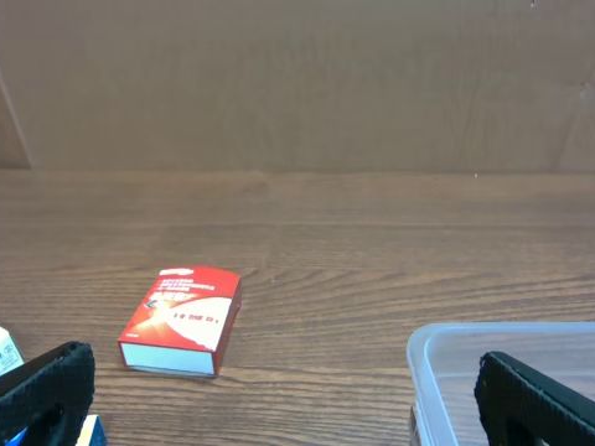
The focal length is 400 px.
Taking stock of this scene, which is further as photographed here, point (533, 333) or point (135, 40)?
point (135, 40)

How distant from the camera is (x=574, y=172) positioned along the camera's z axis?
61.8 cm

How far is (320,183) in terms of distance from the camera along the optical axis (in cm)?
57.6

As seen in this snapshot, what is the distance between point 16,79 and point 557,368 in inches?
27.40

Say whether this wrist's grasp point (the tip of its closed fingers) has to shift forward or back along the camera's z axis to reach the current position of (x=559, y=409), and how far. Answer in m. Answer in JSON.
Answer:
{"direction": "back", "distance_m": 0.025}

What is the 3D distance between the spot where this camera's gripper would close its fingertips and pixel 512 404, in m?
0.050

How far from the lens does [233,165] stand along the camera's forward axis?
61.8cm

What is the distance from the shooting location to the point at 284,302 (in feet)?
1.182

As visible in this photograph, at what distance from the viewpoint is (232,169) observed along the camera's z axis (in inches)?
24.41

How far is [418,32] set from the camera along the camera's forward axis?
1.711 ft

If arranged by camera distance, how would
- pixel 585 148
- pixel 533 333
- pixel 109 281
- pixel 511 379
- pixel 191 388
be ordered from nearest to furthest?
pixel 511 379 < pixel 533 333 < pixel 191 388 < pixel 109 281 < pixel 585 148

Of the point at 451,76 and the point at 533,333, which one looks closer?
the point at 533,333

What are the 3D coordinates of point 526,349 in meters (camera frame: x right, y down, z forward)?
(0.120, 0.067, 0.215)

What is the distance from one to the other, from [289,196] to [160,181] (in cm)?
19.4

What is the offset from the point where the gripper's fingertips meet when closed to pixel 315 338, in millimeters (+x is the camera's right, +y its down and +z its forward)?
(18, 59, 229)

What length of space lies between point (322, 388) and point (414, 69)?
1.438ft

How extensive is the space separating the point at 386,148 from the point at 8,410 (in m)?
0.583

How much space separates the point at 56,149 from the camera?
60.7 centimetres

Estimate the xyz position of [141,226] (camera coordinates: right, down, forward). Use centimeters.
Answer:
(-18.5, 0.4, 47.2)

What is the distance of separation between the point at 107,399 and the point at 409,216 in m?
0.375

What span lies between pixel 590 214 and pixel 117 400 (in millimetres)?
556

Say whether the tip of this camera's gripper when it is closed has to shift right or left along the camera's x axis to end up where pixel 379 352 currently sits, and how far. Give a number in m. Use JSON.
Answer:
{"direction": "right", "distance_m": 0.068}

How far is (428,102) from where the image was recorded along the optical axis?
22.31 inches

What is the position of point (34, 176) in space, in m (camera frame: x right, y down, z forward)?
(-0.403, -0.071, 0.598)

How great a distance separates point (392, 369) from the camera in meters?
0.299

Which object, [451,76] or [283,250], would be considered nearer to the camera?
[283,250]

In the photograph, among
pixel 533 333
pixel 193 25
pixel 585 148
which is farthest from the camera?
pixel 585 148
